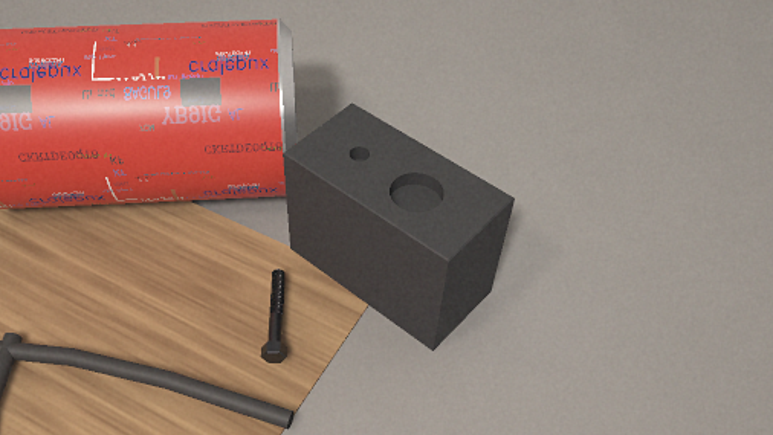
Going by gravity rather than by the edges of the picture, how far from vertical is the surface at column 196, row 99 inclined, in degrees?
47 degrees.
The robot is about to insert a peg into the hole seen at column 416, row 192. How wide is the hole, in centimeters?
1.7 centimeters.
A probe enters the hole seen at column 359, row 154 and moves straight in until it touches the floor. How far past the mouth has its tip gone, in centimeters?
0.6 centimeters.
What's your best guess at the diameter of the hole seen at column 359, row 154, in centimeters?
0.7 centimeters.
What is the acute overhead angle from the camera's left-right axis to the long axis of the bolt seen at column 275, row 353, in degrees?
88 degrees.
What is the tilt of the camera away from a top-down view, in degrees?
42 degrees.
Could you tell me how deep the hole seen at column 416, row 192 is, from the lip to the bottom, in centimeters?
0.5 centimeters.
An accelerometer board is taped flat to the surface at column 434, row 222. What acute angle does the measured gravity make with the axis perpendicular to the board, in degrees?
0 degrees.
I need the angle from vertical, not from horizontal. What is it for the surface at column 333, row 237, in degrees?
0 degrees.
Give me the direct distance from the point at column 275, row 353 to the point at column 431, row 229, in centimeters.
6.8 centimeters.
